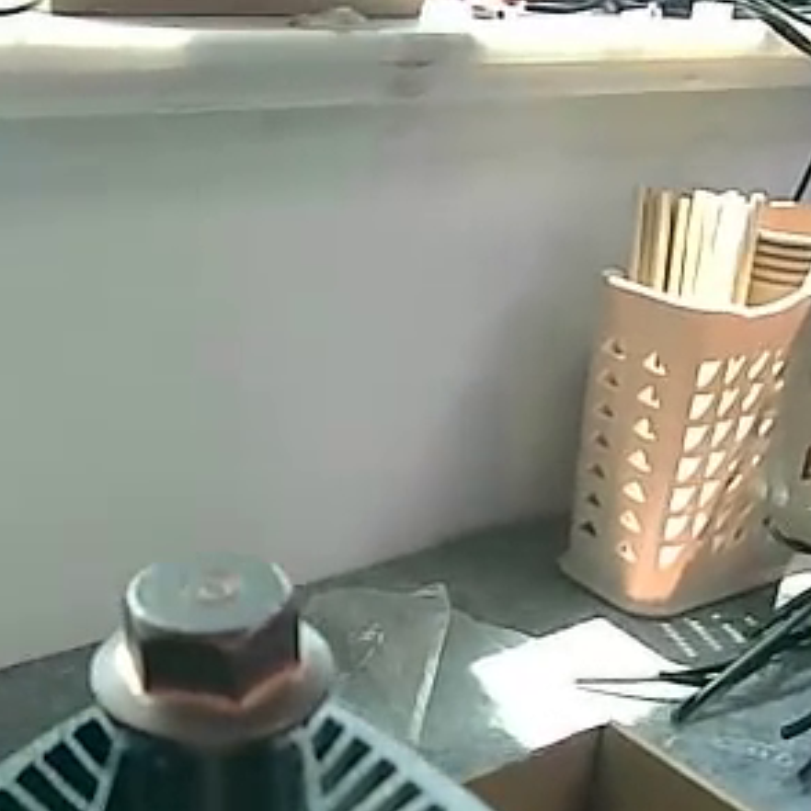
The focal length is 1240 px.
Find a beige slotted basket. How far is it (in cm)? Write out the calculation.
Position in the image: (721, 409)
Edges: (696, 608), (769, 200)
Size in the image = sqrt((769 - 696)**2 + (608 - 200)**2) = 414 px
Physical size ~ 20.2 cm
Depth = focal length * physical size / size in the image = 1240 * 20.2 / 414 = 60.5 cm
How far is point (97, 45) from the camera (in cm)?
44.2
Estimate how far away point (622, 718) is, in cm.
53.2
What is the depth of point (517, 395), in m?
0.667
